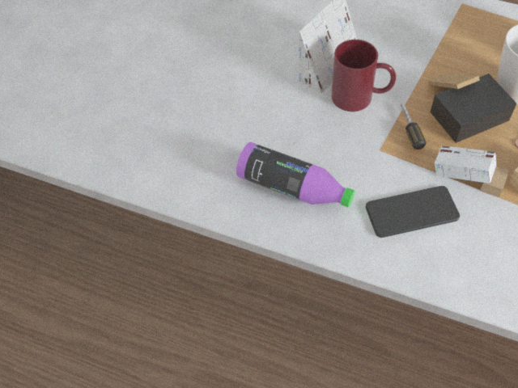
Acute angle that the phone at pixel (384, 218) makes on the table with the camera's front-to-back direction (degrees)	81 deg
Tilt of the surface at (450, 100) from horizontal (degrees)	0 deg
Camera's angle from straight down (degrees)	34 deg
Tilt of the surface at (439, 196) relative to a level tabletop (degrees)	0 deg
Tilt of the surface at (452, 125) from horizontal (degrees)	90 deg
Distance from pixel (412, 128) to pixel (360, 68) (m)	0.154 m
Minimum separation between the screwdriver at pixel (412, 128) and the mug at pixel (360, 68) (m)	0.033 m
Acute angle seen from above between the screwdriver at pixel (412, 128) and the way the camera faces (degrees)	7 deg
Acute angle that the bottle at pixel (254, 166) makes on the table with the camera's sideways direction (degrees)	26 deg
